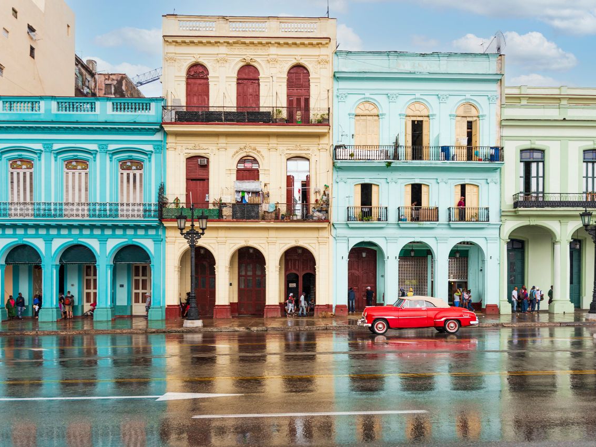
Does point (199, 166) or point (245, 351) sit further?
point (199, 166)

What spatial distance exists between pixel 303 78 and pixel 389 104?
4690 mm

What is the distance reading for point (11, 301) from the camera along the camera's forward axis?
2713 cm

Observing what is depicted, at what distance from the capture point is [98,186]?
26747 millimetres

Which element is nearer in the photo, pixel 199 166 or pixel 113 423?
pixel 113 423

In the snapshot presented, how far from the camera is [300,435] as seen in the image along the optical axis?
8.90 metres

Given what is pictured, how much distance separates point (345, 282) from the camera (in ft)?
93.0

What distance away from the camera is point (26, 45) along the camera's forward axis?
97.0 ft

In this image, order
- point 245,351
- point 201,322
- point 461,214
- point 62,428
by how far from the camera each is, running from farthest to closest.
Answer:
point 461,214 > point 201,322 > point 245,351 > point 62,428

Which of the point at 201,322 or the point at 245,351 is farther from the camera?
the point at 201,322

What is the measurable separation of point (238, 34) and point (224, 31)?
0.75 meters

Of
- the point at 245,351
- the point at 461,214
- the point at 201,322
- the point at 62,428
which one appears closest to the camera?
the point at 62,428

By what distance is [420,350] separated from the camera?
16918mm

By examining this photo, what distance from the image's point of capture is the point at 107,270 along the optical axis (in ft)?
87.7

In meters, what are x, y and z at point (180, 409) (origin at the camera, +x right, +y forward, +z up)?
(-2.23, 10.34, -3.53)

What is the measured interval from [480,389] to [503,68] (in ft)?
70.7

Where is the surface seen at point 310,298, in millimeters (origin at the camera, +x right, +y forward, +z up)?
(669, 29185, -3981)

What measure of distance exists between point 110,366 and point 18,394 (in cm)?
331

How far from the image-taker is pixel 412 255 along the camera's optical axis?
98.3ft

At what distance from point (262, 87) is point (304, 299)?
36.4 feet

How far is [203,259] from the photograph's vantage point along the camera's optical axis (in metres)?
28.9

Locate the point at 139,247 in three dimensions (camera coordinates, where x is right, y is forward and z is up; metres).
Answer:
(-7.92, 27.26, -1.19)

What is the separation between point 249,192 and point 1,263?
493 inches
